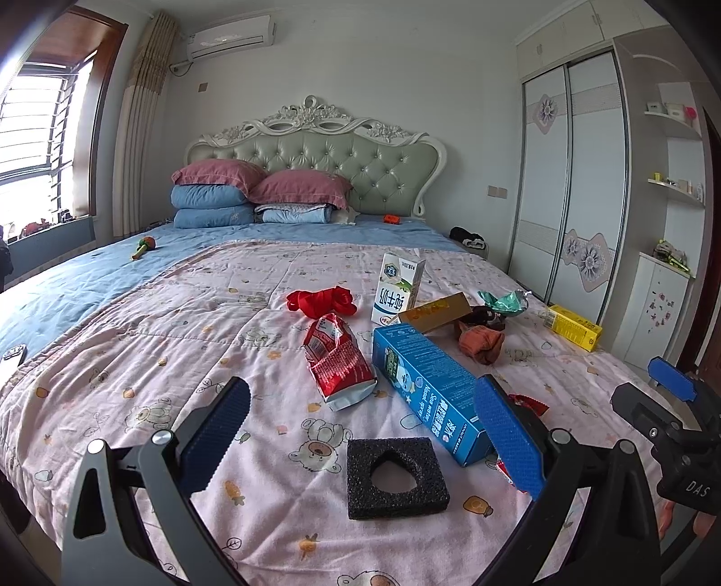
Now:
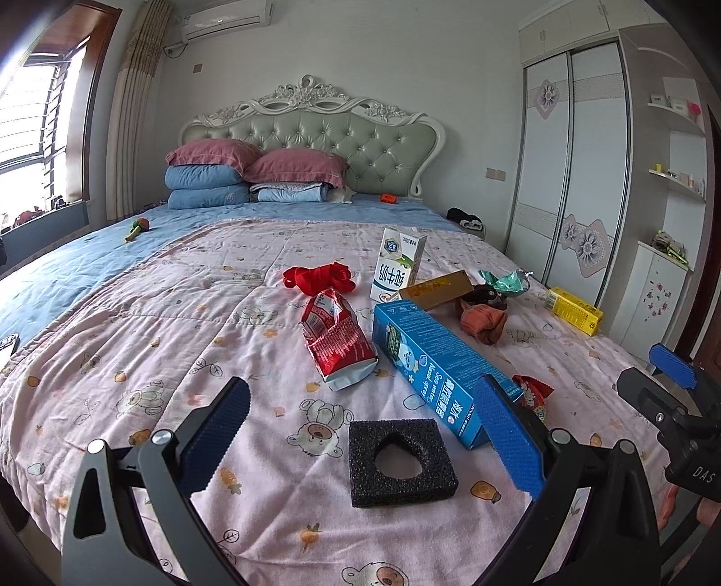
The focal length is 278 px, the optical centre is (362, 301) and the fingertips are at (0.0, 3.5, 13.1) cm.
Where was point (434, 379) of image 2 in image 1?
[429, 400]
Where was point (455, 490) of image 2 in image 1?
[447, 504]
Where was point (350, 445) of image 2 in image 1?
[348, 461]
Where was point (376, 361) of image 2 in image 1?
[375, 382]
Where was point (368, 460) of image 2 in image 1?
[365, 476]
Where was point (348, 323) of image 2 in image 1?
[348, 346]
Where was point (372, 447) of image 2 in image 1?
[369, 463]
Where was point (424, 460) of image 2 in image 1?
[418, 476]
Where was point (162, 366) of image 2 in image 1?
[169, 384]
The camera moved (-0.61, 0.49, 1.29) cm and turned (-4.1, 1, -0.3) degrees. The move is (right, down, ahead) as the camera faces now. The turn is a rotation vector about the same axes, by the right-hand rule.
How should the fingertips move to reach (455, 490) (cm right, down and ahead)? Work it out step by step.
In image 1: (447, 504)
Lens distortion: large, but it has little effect on this depth
Without the rotation = (447, 504) rotated by (4.1, -1, 0.3) degrees = (437, 474)
Parallax in x = 437 - 455 = -18 px
Pixels from centre = 437 - 362 = 75 px
Depth = (focal length · move right - pixels from centre · move ahead) / parallax = (278 · (-0.61) - 75 · 1.29) / (-18) = (-169.58 - 96.75) / (-18) = -266.33 / (-18) = 14.8 cm
Right of the camera ≈ 6.3 cm
Down from the camera ≈ 12.7 cm
From the fingertips = (right, down, depth) - fingertips = (6.3, 12.7, 14.8) - (0.0, 3.5, 13.1) = (6.3, 9.2, 1.7) cm
Between the fingers? no
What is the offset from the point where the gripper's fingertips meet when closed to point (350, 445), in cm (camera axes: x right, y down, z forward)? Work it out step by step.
In image 1: (348, 461)
Lens distortion: too large to triangulate
Depth by eye ≈ 17.2 cm
Right of the camera ≈ -0.8 cm
Down from the camera ≈ 9.8 cm
From the fingertips = (right, down, depth) - fingertips = (-0.8, 9.8, 17.2) - (0.0, 3.5, 13.1) = (-0.8, 6.3, 4.1) cm
Between the fingers? no
